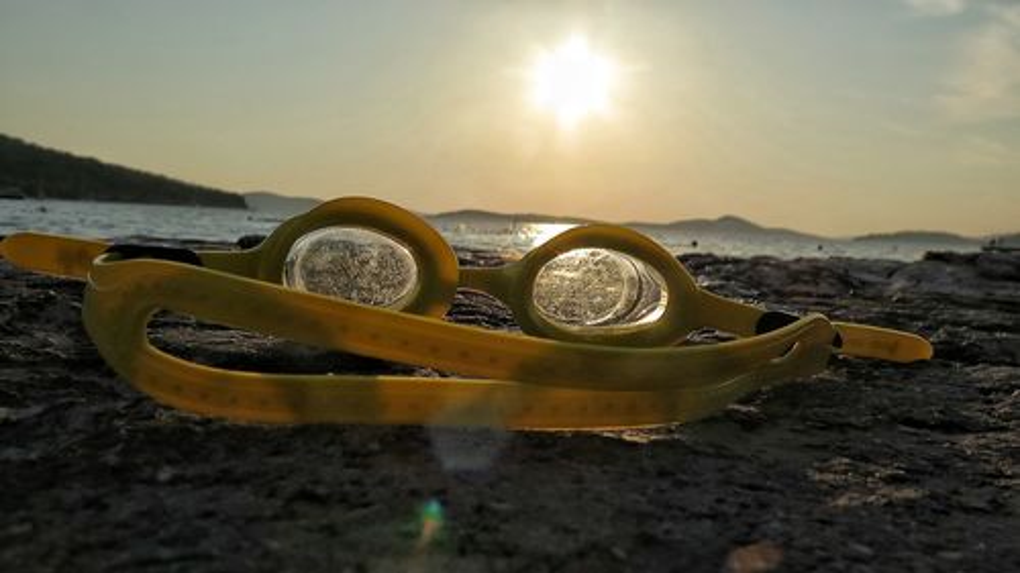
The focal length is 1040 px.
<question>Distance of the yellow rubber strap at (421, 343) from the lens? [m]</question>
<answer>about 0.215 m</answer>
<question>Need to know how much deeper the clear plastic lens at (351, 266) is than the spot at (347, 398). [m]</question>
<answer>about 0.070 m</answer>
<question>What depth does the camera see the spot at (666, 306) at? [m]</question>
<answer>about 0.305 m</answer>
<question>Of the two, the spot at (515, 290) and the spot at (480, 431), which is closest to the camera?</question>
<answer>the spot at (480, 431)</answer>
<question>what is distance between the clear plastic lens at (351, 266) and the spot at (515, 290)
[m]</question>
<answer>about 0.046 m</answer>
